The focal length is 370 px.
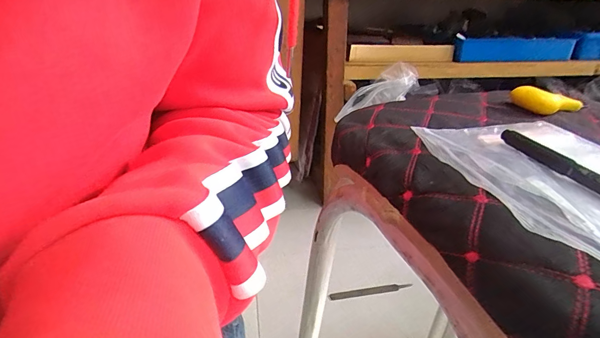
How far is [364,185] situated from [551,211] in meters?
0.112

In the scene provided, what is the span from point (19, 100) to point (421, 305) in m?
0.733

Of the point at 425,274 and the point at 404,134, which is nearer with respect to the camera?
the point at 425,274

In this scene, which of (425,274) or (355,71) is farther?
(355,71)

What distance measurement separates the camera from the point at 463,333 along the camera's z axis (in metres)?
0.200

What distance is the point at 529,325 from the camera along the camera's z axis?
160 mm

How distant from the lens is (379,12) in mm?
1293

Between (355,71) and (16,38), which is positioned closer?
(16,38)

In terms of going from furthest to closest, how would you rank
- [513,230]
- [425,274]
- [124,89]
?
[425,274], [513,230], [124,89]

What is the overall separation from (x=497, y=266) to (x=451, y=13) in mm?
1103

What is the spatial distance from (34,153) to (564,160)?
256 millimetres

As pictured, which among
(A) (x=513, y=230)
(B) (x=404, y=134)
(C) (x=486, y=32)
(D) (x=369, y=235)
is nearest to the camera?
(A) (x=513, y=230)

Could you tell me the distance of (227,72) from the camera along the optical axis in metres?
0.228

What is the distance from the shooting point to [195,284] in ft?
0.382

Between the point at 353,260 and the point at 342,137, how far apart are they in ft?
2.032

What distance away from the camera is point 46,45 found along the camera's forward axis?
117 millimetres

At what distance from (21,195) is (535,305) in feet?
0.671

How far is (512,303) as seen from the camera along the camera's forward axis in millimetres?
165

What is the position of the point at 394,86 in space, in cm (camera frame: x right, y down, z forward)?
(22.2, -19.2, 85.8)

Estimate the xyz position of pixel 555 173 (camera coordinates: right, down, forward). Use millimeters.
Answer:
(149, 2, 214)

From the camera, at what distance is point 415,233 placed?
8.56 inches

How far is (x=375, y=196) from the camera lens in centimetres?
24.8

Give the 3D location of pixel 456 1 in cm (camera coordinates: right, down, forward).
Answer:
(46.0, -49.2, 107.9)
